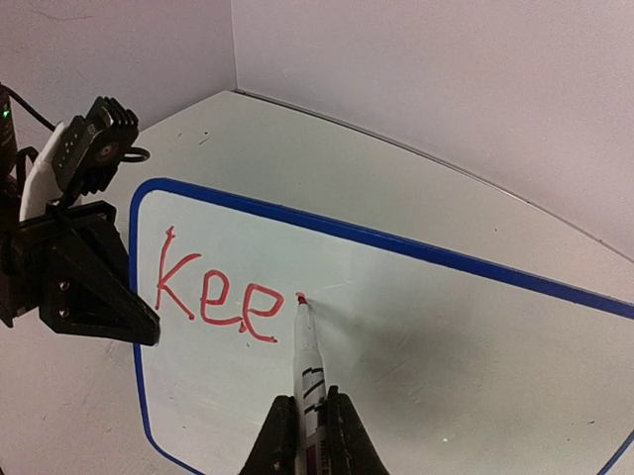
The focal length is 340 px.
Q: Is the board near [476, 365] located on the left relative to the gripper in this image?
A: no
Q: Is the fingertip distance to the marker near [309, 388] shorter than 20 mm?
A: yes
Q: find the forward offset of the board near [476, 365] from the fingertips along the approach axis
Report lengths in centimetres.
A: 3 cm
